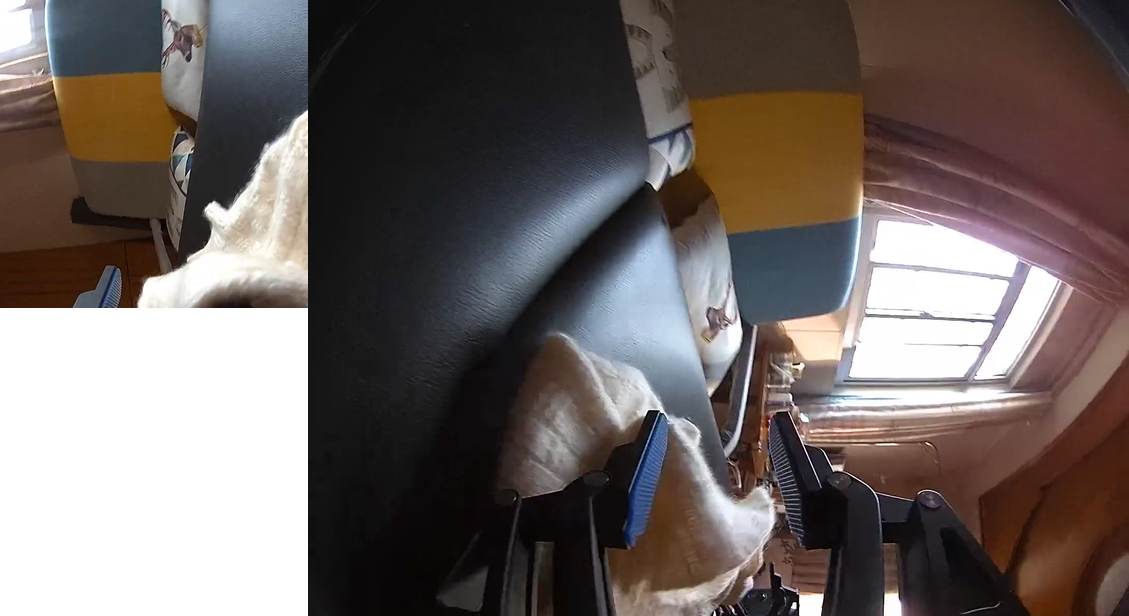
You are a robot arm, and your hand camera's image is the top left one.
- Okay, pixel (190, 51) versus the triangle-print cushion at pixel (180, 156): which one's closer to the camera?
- Pixel (190, 51)
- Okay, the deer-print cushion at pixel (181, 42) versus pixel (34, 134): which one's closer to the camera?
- The deer-print cushion at pixel (181, 42)
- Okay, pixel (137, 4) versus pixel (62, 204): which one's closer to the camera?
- Pixel (137, 4)
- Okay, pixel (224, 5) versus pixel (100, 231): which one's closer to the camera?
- Pixel (224, 5)
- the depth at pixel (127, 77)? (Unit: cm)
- 80.8 cm
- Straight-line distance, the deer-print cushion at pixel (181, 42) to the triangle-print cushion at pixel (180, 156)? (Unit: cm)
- 38.9 cm
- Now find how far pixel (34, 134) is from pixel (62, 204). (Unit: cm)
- 49.5 cm
